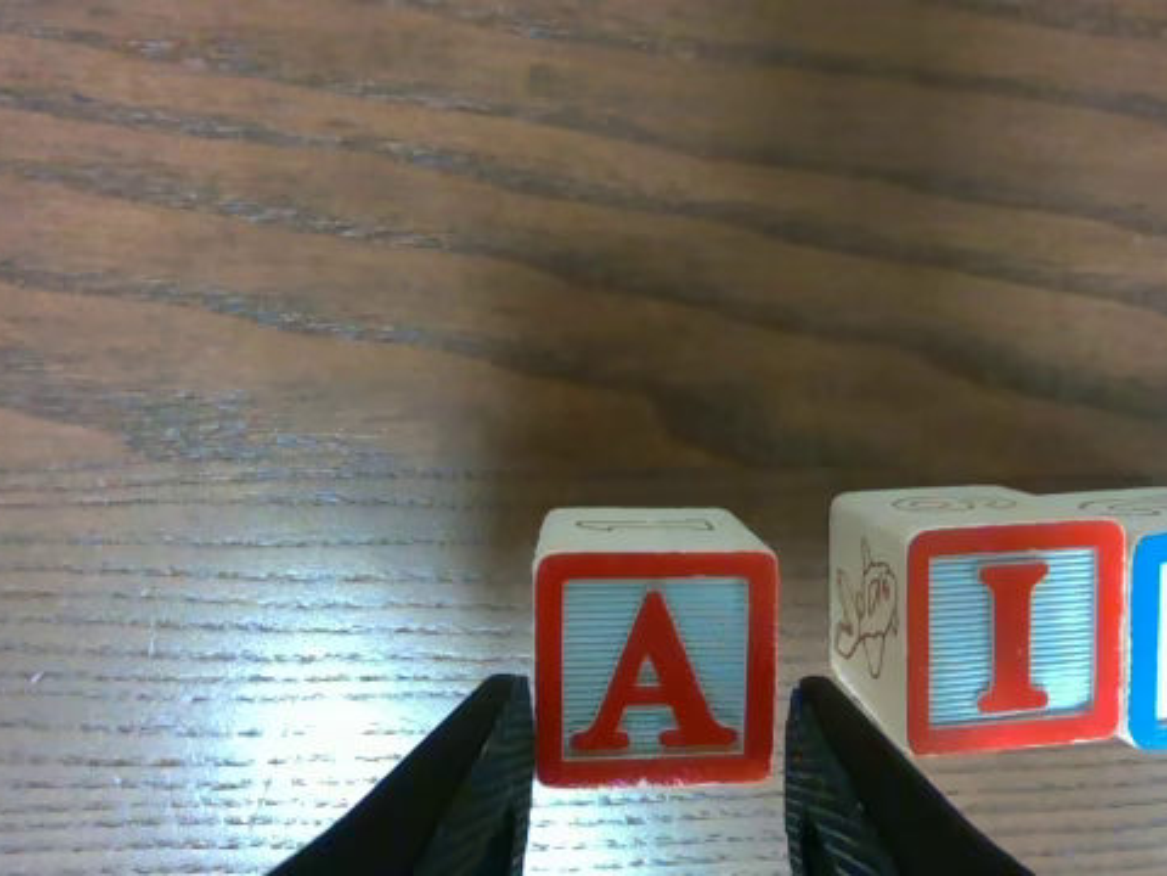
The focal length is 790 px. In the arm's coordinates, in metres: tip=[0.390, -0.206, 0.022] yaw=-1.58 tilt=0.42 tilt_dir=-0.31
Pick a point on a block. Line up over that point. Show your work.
Block: pixel (655, 575)
Where the gripper would land: (646, 717)
Offset right in the image ≈ 0.000 m
Offset up in the image ≈ 0.018 m
Image right, in the arm's axes = (cos(yaw), sin(yaw)) = (cos(-1.58), sin(-1.58)) = (-0.009, -1.000)
Image up, in the arm's axes = (-sin(yaw), cos(yaw)) = (1.000, -0.009)
Move = offset right × image right + offset up × image up = 0.000 × (-0.009, -1.000) + 0.018 × (1.000, -0.009) = (0.018, 0.000) m
New position = tip + move = (0.390, -0.206) + (0.018, 0.000) = (0.408, -0.206) m
Length of the move = √(0.018² + 0.000²) = 0.018 m
Lined up to begin with (within 0.02 m)? 0.018 < 0.02, so yes
